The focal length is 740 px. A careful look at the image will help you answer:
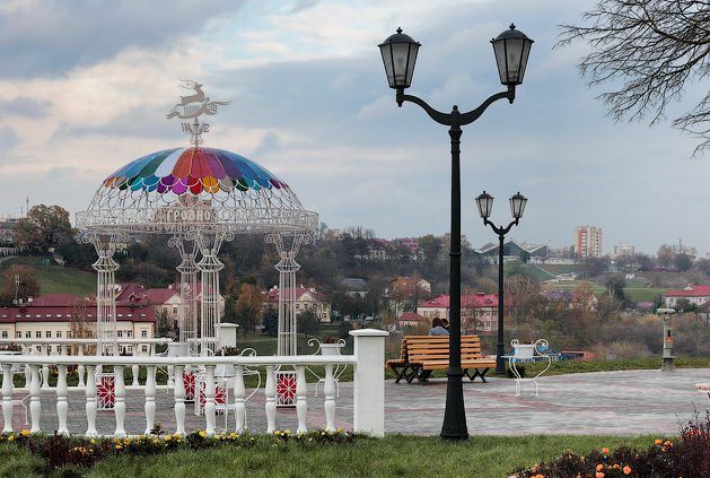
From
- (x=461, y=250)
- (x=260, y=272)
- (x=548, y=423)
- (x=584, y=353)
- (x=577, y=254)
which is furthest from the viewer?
(x=577, y=254)

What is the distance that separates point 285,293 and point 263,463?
5.10 m

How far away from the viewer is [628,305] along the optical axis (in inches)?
1689

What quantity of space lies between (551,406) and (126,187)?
7.29 metres

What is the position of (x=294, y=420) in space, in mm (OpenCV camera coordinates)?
(-769, 2295, 9241)

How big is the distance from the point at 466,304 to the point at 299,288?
16506mm

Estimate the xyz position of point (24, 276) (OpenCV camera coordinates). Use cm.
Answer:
(-1224, 139, 2738)

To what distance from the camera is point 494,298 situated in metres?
27.9

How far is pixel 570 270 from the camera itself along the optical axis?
45203 mm

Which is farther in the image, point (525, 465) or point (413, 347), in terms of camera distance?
point (413, 347)

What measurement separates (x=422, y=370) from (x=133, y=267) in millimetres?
13323

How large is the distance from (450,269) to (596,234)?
142 feet

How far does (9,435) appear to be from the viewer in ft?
23.4

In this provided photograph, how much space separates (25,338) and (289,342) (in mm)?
4672

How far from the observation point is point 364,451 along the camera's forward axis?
7.03 meters

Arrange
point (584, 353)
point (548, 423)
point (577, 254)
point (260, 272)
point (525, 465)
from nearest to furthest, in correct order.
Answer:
point (525, 465), point (548, 423), point (260, 272), point (584, 353), point (577, 254)

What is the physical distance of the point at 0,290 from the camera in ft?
91.6

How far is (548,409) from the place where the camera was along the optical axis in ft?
36.9

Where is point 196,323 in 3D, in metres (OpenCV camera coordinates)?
(-2.45, 1.32, 11.47)

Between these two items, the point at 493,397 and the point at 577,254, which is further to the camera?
the point at 577,254

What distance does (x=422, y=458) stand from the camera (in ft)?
22.7

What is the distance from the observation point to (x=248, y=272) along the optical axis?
27.3 metres
